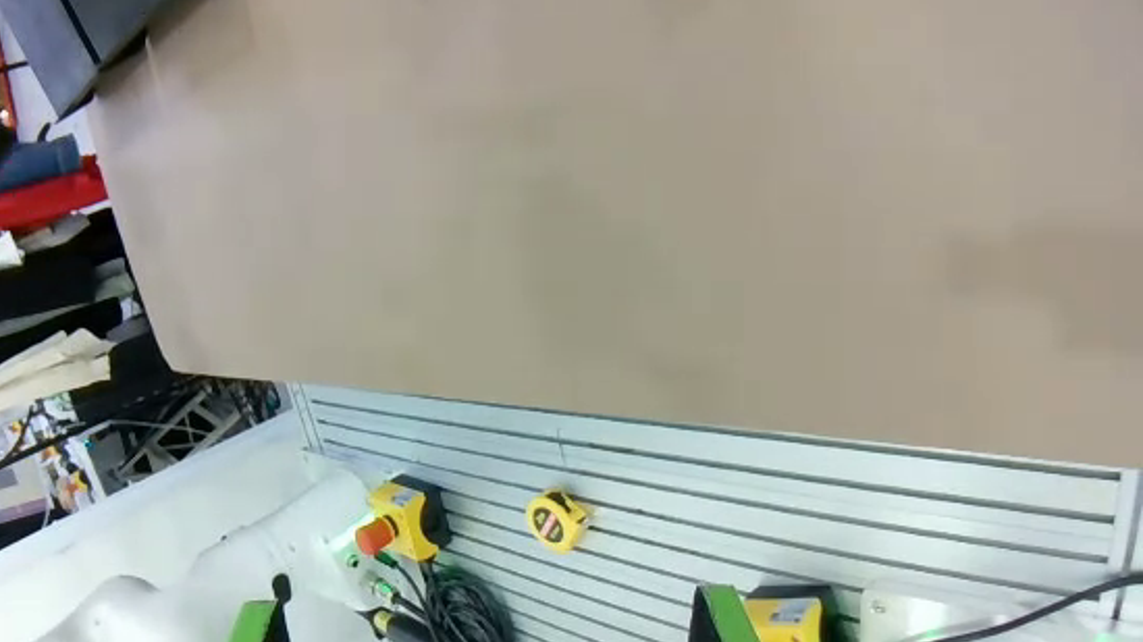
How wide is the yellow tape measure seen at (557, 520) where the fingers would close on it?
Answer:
Approx. 59 millimeters.
